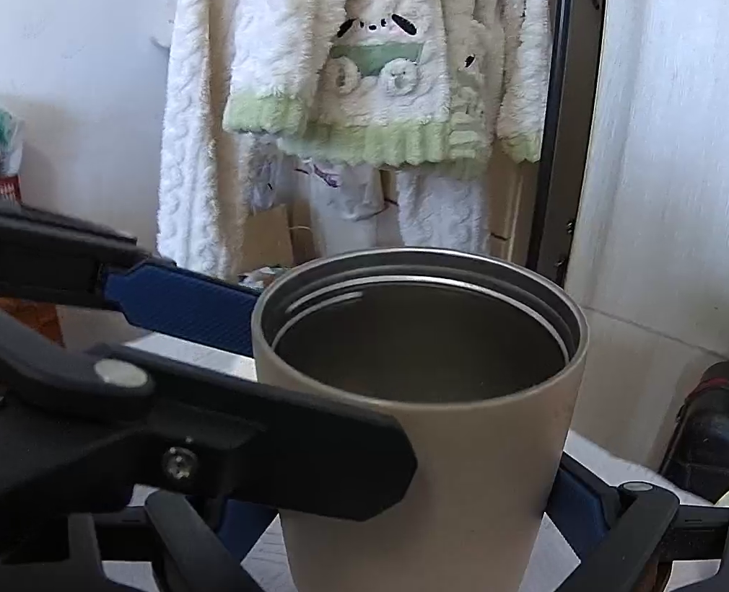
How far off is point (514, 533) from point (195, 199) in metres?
0.835

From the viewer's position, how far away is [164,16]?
45.95 inches

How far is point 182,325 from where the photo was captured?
142 mm

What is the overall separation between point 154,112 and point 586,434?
1.278m

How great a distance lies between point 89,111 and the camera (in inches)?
45.33

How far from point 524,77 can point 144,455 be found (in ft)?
2.736

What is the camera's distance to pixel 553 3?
751mm

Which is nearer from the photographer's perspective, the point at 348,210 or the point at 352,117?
the point at 352,117

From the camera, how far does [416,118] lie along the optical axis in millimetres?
643

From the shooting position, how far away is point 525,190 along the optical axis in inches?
41.11

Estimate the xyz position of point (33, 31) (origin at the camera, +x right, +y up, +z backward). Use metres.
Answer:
(-0.776, 0.627, -0.963)

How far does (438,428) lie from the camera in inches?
3.44

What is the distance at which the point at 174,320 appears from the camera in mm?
141

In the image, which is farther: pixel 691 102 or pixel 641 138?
pixel 641 138

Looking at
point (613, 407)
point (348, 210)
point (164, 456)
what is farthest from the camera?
point (348, 210)

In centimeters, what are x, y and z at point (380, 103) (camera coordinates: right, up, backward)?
(1.6, 24.2, -64.4)

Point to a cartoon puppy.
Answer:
[374,18]

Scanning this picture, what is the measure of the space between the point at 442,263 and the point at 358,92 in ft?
1.856
